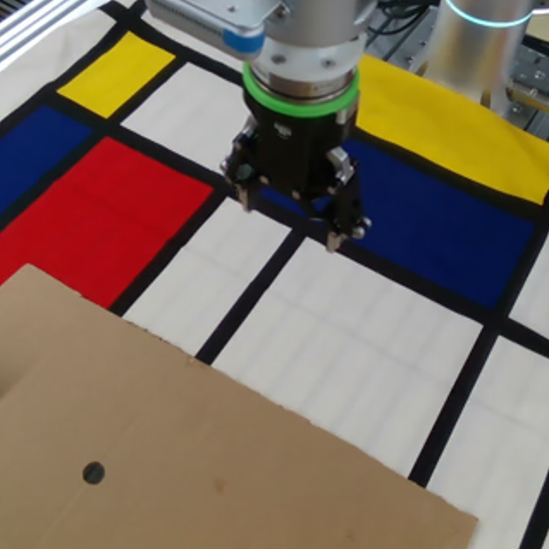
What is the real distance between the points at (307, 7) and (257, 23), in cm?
4.3
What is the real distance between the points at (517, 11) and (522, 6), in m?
0.009
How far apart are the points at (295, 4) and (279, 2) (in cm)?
1.0
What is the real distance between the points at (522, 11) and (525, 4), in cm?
1.0
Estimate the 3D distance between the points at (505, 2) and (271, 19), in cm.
55.9
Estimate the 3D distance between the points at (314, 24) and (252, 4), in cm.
4.5
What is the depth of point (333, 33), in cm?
52.4
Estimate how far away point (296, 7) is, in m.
0.504
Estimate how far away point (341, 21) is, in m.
0.520
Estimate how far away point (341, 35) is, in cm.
52.9
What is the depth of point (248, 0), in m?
0.522
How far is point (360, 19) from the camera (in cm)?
53.1
